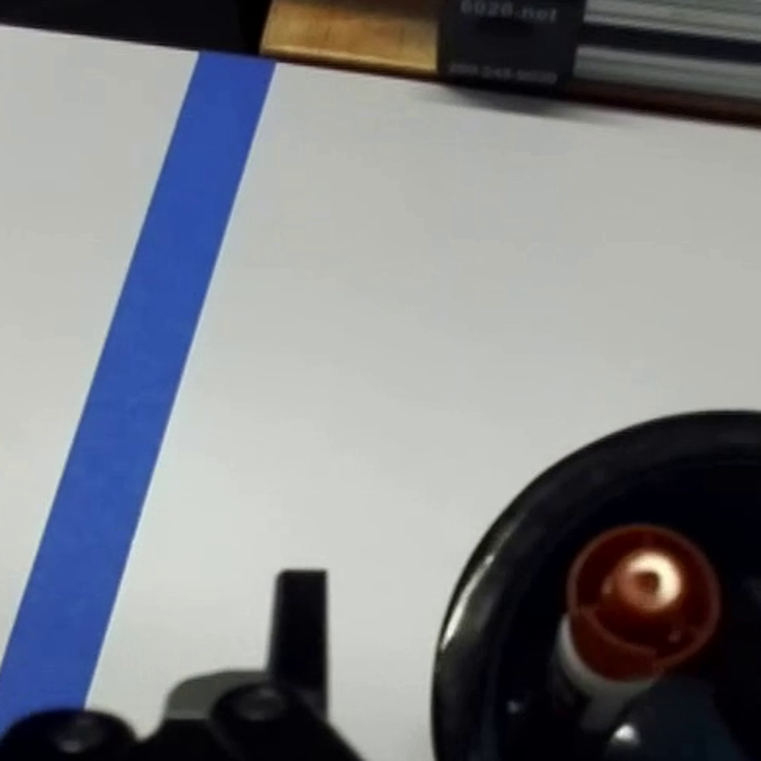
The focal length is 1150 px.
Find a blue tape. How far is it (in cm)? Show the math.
Pixel: (135, 385)
Edges: (87, 400), (165, 425)
Span in the image = sqrt((165 - 87)^2 + (425 - 400)^2) = 82 px
True span ≈ 2.2 cm
Depth = focal length * true span / span in the image = 1150 * 2.2 / 82 = 30.9 cm
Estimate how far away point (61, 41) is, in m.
0.348
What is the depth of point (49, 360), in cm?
31.3
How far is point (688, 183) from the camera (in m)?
0.313
